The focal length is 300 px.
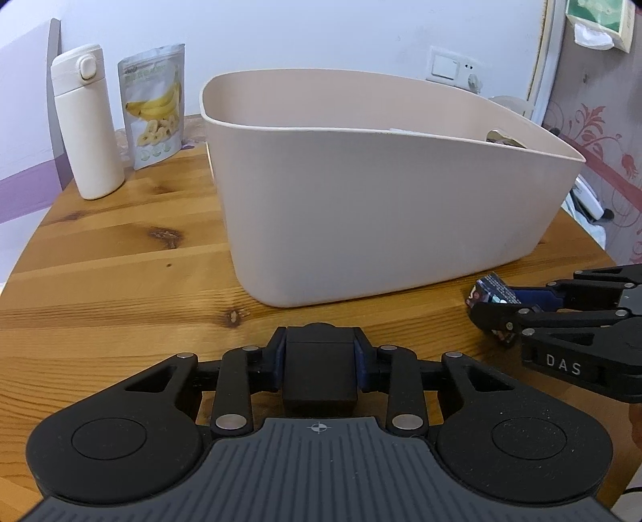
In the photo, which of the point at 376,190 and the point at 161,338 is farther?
the point at 161,338

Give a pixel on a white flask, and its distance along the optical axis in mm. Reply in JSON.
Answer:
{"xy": [86, 124], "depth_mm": 216}

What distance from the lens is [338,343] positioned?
4.81 inches

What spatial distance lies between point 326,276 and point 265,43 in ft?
1.71

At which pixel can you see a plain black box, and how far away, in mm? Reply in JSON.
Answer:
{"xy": [318, 369], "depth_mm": 113}

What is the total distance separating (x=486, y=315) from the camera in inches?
6.64

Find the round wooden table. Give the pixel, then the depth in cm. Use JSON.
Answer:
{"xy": [120, 261], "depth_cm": 20.9}

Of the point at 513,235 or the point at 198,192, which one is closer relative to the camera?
the point at 513,235

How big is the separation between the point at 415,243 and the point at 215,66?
1.738ft

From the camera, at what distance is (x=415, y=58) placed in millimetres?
531

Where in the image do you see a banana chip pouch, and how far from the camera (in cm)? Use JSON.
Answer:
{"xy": [154, 108], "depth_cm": 29.9}

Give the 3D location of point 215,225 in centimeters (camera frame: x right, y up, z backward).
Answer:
(-9.1, 3.3, -25.1)

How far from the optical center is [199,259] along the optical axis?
0.718 ft

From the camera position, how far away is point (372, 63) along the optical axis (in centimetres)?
52.3

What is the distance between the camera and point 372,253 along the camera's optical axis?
0.16 metres

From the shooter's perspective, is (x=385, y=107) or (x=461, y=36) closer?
(x=385, y=107)

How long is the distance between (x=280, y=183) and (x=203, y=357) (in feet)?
0.36

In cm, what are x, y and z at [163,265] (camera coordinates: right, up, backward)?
(-12.2, -0.2, -21.1)

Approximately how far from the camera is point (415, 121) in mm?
313

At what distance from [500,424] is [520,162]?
0.14 meters

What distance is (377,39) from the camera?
0.49 m

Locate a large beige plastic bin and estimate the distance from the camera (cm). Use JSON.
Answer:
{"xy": [361, 200], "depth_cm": 12.7}
